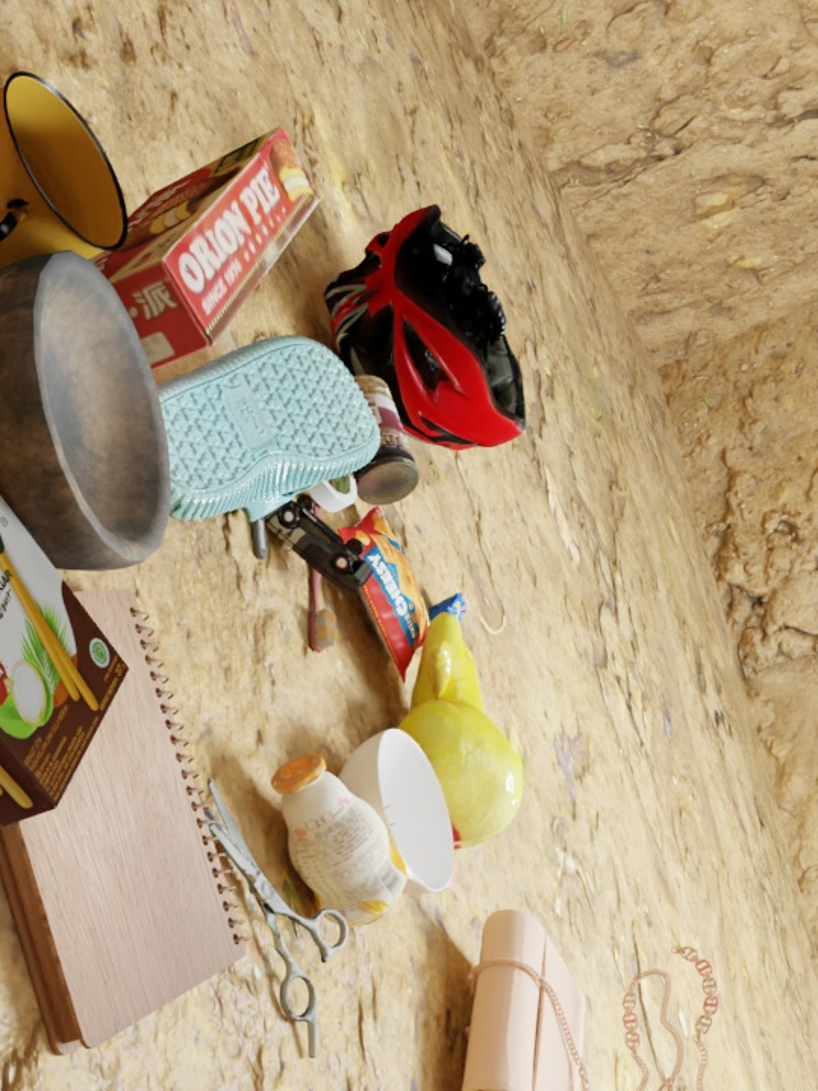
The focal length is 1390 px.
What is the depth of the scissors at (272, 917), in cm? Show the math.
Edge pixels: (209, 779), (317, 1055)
Real size across the line of sight ≈ 17.2 cm
Size in the image = √((317 - 209)² + (1055 - 779)²) = 296 px
Depth = focal length × real size / size in the image = 1390 × 17.2 / 296 = 80.8 cm
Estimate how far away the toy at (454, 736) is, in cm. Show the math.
Edge pixels: (431, 614), (508, 827)
Real size across the line of sight ≈ 17.7 cm
Size in the image = √((508 - 431)² + (827 - 614)²) = 226 px
Depth = focal length × real size / size in the image = 1390 × 17.7 / 226 = 108.9 cm
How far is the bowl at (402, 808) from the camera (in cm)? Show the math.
Edge pixels: (358, 747), (450, 884)
Real size across the line of sight ≈ 11.5 cm
Size in the image = √((450 - 358)² + (884 - 747)²) = 165 px
Depth = focal length × real size / size in the image = 1390 × 11.5 / 165 = 96.9 cm
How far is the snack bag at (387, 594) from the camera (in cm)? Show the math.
Edge pixels: (343, 527), (408, 679)
Real size across the line of sight ≈ 13.6 cm
Size in the image = √((408 - 343)² + (679 - 527)²) = 165 px
Depth = focal length × real size / size in the image = 1390 × 13.6 / 165 = 114.6 cm
